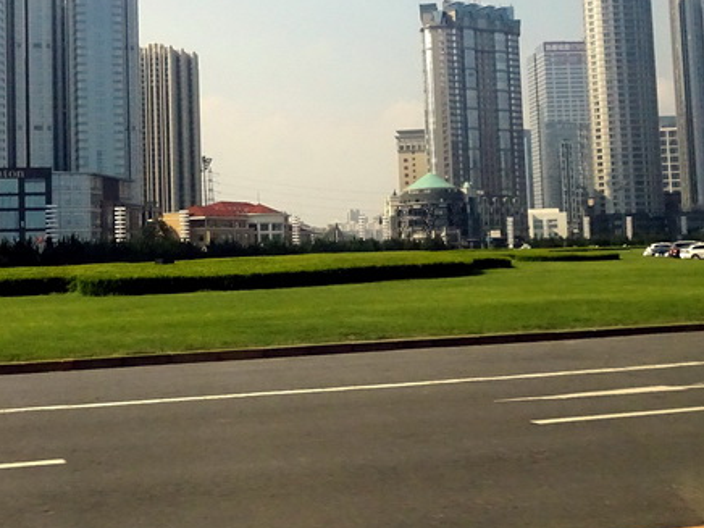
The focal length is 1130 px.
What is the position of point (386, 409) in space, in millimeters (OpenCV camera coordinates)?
(309, 1366, 11029)

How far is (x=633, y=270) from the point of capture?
1823 inches

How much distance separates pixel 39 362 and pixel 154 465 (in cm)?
721

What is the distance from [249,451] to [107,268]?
103 feet

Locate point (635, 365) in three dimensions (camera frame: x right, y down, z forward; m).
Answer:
(3.36, 1.19, 14.12)

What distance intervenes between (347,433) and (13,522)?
3.50 m

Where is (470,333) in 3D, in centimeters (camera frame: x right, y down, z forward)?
(180, 105, 1791)

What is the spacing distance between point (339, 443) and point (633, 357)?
6.82m

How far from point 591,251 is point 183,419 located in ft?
228

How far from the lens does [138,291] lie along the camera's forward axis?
33780 millimetres

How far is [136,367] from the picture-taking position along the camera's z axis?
600 inches

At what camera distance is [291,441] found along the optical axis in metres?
9.34

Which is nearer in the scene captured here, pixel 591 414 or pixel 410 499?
pixel 410 499

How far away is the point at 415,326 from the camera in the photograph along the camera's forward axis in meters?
19.0

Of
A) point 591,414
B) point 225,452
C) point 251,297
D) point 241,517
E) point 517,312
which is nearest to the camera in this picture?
point 241,517

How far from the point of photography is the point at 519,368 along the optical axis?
551 inches

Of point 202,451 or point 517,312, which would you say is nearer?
point 202,451

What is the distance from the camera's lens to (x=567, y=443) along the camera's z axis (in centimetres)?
913

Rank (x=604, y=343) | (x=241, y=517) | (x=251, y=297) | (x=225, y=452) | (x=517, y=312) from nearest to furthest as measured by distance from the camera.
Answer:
(x=241, y=517) < (x=225, y=452) < (x=604, y=343) < (x=517, y=312) < (x=251, y=297)

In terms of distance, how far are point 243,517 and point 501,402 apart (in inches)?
188

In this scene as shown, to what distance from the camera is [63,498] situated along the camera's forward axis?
24.4ft

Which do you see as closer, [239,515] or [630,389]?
[239,515]

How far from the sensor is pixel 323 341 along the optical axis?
17032mm
